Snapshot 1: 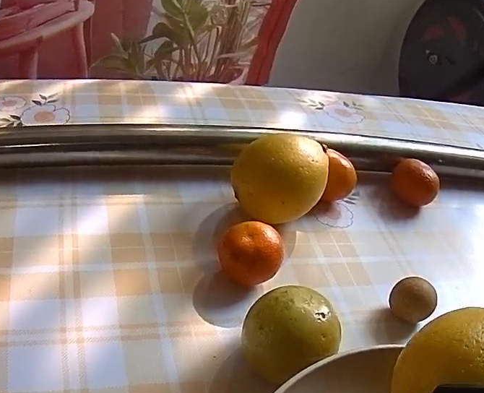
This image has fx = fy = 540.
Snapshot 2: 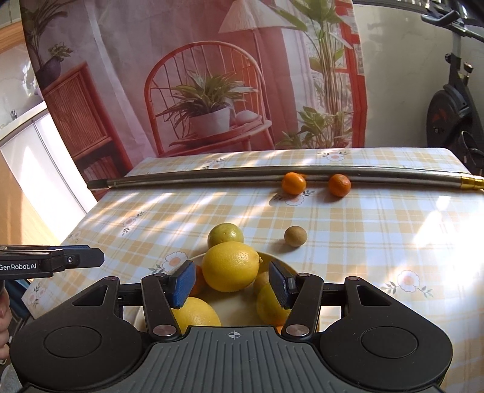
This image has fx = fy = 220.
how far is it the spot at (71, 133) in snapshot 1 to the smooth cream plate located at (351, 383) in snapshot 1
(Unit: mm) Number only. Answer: 229
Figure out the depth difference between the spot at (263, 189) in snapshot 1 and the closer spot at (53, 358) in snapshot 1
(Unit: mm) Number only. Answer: 81
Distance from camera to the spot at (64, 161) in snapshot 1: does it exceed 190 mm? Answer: Yep
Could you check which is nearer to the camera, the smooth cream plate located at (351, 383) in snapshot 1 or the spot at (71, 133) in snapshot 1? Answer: smooth cream plate located at (351, 383) in snapshot 1
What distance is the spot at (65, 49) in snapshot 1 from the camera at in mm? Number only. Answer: 725
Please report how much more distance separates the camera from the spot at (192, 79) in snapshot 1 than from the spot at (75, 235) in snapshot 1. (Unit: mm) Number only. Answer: 671
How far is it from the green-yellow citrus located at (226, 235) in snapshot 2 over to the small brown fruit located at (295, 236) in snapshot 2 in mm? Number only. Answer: 87
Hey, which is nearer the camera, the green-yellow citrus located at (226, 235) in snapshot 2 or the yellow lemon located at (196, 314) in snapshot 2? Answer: yellow lemon
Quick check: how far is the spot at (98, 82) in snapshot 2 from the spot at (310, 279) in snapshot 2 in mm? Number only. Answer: 775
